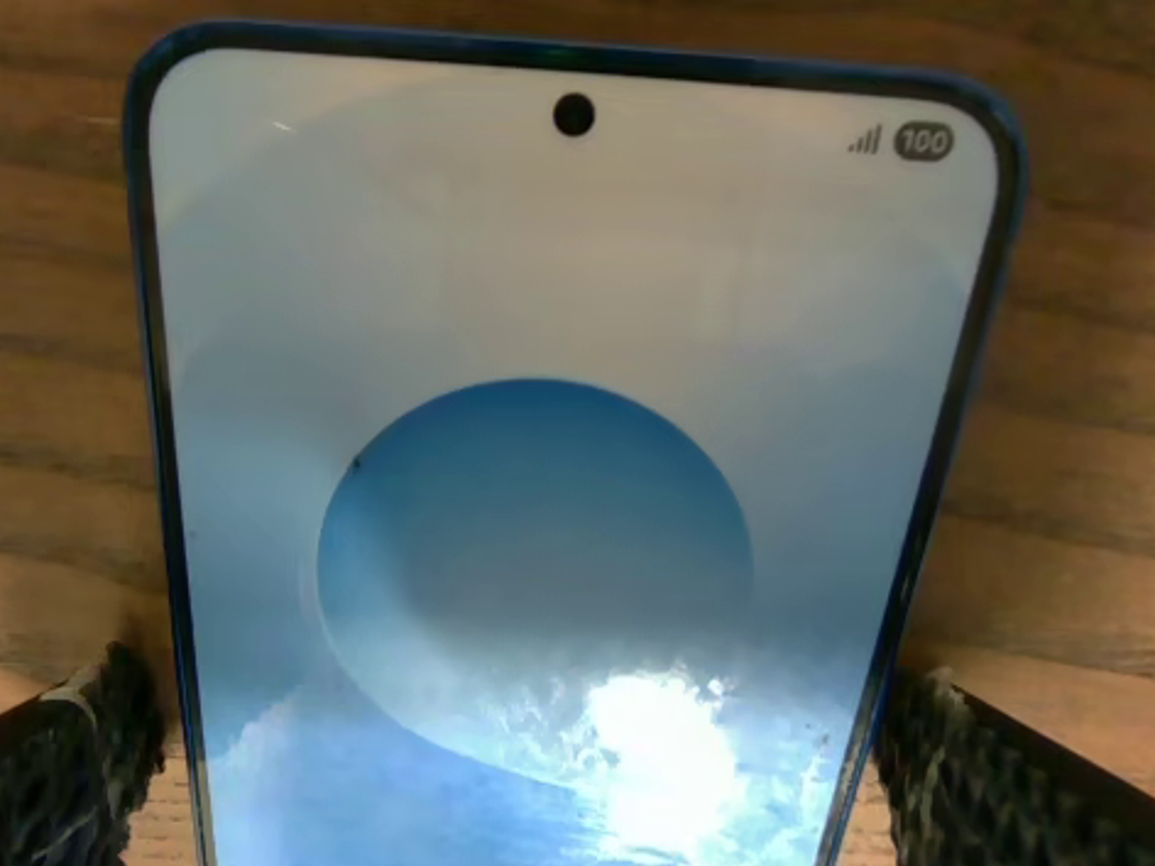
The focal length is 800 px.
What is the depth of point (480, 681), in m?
0.086
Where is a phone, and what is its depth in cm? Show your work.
Location: (571, 284)
Edge pixels: (157, 451), (950, 451)
Span in pixels = 950 - 157 = 793 px
True span ≈ 7.7 cm
Distance from the camera = focal length · true span / span in pixels = 800 · 7.7 / 793 = 7.8 cm
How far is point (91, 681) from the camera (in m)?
0.090
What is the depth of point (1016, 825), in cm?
7.7
